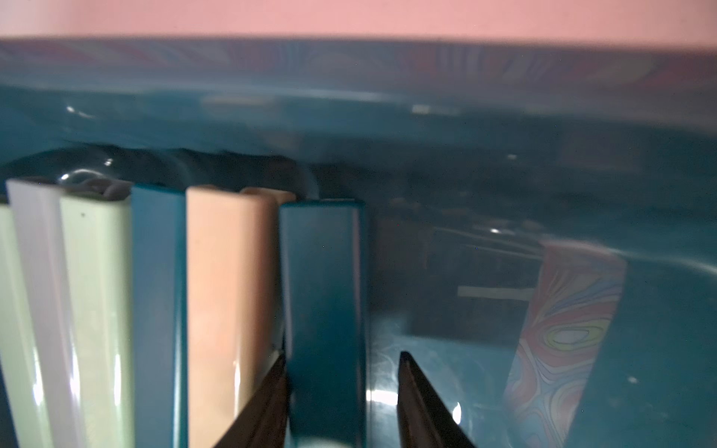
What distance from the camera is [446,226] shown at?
102 millimetres

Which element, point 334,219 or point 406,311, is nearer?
point 334,219

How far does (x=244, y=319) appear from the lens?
89 millimetres

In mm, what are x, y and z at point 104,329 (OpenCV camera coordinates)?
(-103, 42, 106)

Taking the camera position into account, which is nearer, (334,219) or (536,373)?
(334,219)

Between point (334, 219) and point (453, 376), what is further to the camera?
point (453, 376)

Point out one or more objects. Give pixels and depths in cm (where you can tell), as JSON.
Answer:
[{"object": "storage box", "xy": [465, 128]}, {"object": "teal case", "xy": [324, 302], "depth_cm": 8.5}]

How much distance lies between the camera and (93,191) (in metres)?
0.100

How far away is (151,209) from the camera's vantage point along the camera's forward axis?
3.58 inches

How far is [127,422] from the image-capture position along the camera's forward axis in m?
0.110

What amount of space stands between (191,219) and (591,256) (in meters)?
0.143

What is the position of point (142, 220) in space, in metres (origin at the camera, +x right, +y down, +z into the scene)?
(-0.076, -0.001, 0.092)

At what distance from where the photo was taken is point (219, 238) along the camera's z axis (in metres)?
0.085

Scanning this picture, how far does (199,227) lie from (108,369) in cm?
8.2

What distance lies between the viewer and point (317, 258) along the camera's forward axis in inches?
3.28

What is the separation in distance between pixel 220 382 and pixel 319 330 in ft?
0.142

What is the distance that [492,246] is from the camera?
0.099m

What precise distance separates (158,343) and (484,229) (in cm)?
13.6
